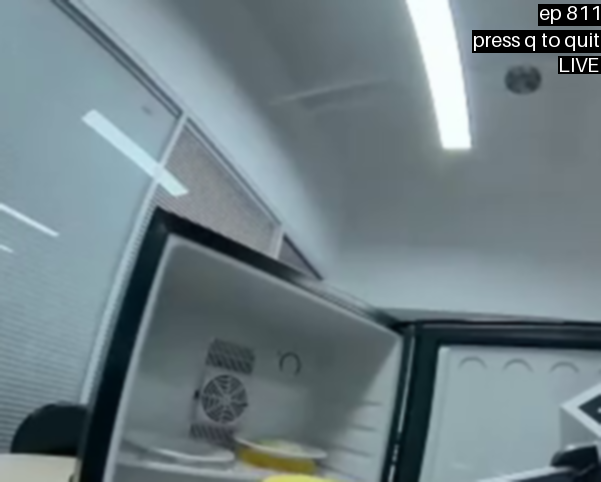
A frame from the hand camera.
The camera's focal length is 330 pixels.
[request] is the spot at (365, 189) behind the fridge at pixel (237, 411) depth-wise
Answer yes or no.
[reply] yes
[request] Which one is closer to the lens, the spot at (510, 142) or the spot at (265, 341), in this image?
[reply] the spot at (265, 341)
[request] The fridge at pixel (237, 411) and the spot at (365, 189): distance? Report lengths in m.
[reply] approx. 3.23 m
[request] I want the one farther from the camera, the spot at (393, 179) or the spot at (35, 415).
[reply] the spot at (393, 179)
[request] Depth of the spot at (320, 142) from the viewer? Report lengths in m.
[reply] approx. 2.99 m
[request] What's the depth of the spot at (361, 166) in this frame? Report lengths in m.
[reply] approx. 3.22 m
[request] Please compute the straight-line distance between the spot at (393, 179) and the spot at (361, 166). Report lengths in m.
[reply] approx. 0.34 m
